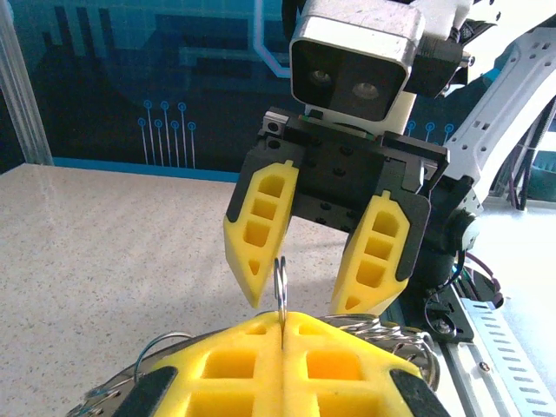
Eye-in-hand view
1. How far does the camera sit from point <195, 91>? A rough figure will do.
68 cm
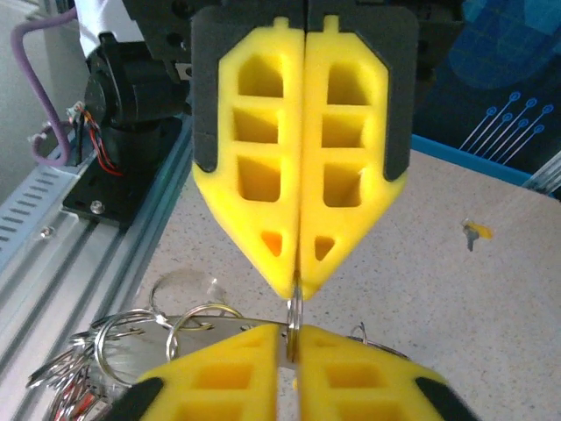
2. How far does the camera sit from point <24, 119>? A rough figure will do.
41 cm
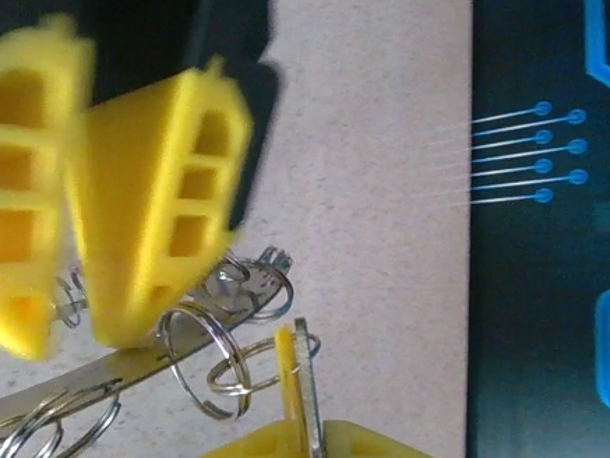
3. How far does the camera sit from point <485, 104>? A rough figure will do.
73 cm
